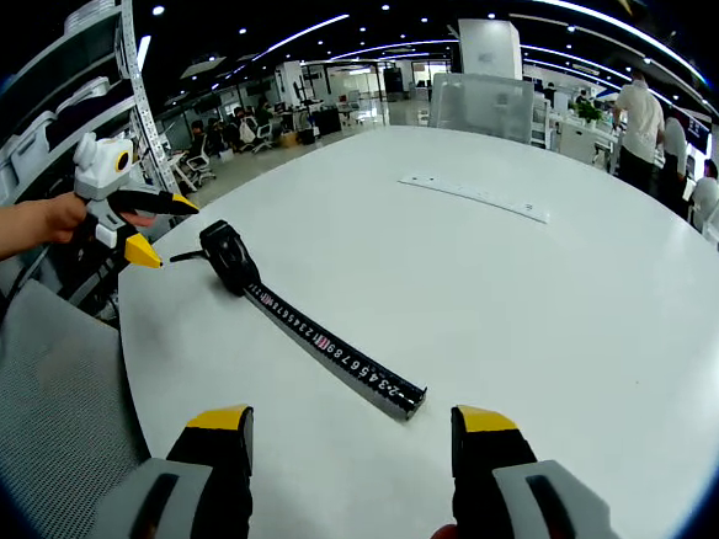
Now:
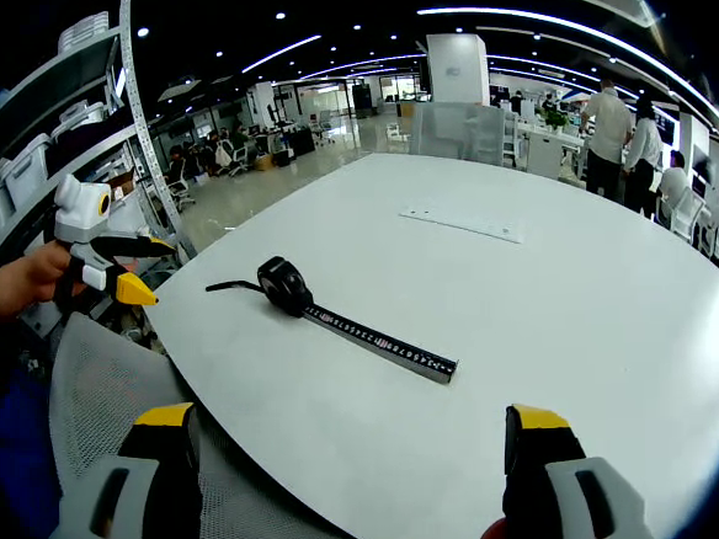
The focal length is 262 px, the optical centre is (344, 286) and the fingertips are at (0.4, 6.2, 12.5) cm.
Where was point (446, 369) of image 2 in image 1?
[406, 399]
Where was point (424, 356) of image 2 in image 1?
[376, 372]
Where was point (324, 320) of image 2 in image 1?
[263, 302]
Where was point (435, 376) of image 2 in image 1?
[388, 407]
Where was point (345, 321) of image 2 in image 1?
[285, 306]
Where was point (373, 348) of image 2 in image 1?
[310, 349]
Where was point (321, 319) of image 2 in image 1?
[261, 300]
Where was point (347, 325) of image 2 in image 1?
[287, 312]
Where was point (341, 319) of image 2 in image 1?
[282, 303]
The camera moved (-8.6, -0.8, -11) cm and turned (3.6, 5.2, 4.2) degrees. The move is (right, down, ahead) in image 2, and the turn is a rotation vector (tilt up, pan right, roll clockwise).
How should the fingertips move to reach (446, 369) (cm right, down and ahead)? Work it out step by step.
Same point in image 1: (406, 399)
Lens distortion: too large to triangulate
Depth ≈ 28.3 cm
Right of the camera ≈ 12.0 cm
Down from the camera ≈ 9.9 cm
From the fingertips = (right, down, depth) - fingertips = (12.0, 9.9, 28.3) - (0.4, 6.2, 12.5) = (11.6, 3.7, 15.8) cm
Between the fingers? no
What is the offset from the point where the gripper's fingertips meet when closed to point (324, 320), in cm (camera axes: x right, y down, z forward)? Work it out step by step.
Same point in image 1: (263, 302)
Lens distortion: small
With the camera's turn undone = (263, 302) rotated by (-3.6, -5.2, -4.2) degrees = (238, 326)
Disparity in x = 238 - 324 = -86 px
Pixels from centre = 238 - 344 = -106 px
Depth = (focal length · move right - pixels from centre · move ahead) / disparity = (262 · (-8.6) - (-106) · (-11)) / (-86) = (-2253.2 - 1166) / (-86) = -3419.2 / (-86) = 39.8 cm
Right of the camera ≈ -3.2 cm
Down from the camera ≈ 5.2 cm
From the fingertips = (right, down, depth) - fingertips = (-3.2, 5.2, 39.8) - (0.4, 6.2, 12.5) = (-3.6, -1.0, 27.3) cm
Between the fingers? no
